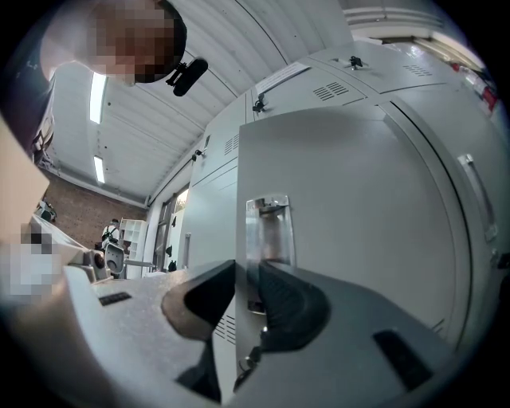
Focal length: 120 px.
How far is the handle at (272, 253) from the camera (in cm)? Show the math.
Real size ≈ 4.4 cm
Edge pixels: (246, 254), (294, 253)
Size in the image = √((294 − 246)² + (254 − 253)²) = 48 px
Depth = focal length × real size ÷ size in the image = 120 × 4.4 ÷ 48 = 11.0 cm
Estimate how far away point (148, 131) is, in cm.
142.3
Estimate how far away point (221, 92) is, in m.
1.144
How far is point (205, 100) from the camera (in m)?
1.201
